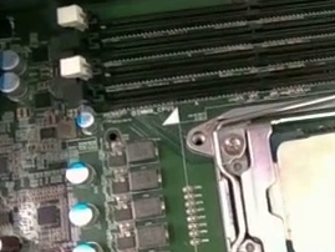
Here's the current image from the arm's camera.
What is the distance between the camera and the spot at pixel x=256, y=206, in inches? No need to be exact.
7 in
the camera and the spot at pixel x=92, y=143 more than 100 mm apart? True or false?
True
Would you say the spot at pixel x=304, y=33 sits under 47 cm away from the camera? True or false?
True
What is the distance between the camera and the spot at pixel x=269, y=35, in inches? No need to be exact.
8 in
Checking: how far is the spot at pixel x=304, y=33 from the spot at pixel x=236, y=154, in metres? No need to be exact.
0.06 m
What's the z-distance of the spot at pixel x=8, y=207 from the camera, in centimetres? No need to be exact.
19 cm
